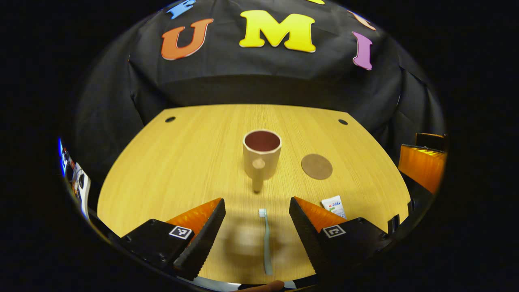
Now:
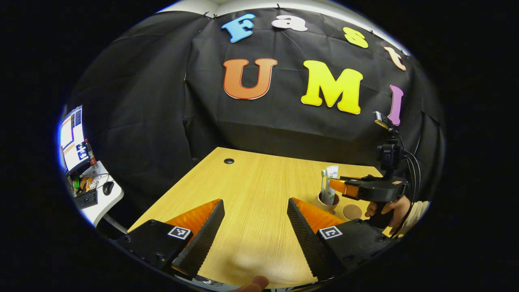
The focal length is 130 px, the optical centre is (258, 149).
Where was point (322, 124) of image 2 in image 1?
[267, 63]
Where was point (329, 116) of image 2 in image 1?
[276, 55]
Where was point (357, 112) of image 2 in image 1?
[312, 50]
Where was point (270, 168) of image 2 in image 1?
[212, 118]
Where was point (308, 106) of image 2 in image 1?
[248, 48]
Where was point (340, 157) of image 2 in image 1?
[299, 98]
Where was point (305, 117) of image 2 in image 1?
[246, 59]
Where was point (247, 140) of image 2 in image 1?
[190, 96]
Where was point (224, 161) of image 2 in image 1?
[166, 120]
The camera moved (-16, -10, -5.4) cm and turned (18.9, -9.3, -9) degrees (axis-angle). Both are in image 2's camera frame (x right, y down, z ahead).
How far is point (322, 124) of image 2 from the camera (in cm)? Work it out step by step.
In image 1: (267, 63)
Lens distortion: too large to triangulate
Depth by eye ≈ 63.2 cm
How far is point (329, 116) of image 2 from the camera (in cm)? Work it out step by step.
In image 1: (276, 55)
Lens distortion: too large to triangulate
Depth by eye ≈ 60.9 cm
